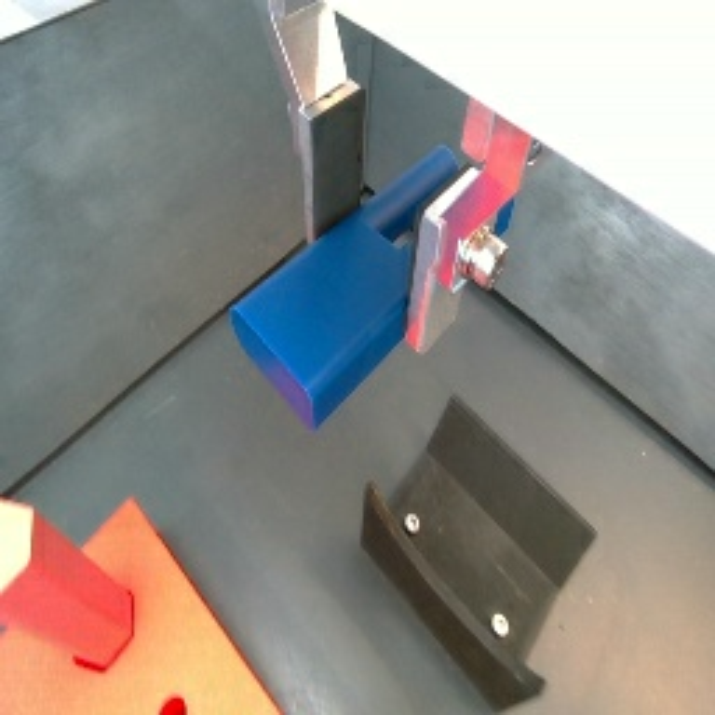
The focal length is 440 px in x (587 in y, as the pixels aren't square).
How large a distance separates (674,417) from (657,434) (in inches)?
0.66

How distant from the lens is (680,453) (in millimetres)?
358

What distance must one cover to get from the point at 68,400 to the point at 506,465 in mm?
342

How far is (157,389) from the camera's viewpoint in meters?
0.38

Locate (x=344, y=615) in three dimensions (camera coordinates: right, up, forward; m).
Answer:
(-0.003, -0.132, 0.299)

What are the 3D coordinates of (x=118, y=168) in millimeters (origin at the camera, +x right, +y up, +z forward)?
(-191, 119, 359)

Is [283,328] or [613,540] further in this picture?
[613,540]

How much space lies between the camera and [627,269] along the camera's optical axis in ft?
1.22

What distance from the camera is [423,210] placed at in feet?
0.37

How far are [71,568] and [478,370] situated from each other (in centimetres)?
31.9

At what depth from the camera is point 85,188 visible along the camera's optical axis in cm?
34.7

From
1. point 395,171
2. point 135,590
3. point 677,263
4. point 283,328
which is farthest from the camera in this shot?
point 395,171

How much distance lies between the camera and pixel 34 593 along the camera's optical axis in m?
0.18

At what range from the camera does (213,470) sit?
13.61 inches

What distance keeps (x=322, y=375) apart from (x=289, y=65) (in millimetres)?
68

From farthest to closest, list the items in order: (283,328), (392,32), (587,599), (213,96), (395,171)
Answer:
(395,171) > (213,96) > (587,599) > (283,328) > (392,32)

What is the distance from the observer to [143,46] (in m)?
0.37

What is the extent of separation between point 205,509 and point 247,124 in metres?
0.27

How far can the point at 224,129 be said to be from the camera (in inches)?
15.88

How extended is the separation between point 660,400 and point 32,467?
1.660ft

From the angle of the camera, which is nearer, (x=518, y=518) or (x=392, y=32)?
(x=392, y=32)

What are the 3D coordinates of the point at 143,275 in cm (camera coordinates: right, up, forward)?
(-17.6, 5.5, 37.3)

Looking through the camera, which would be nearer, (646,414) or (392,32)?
(392,32)
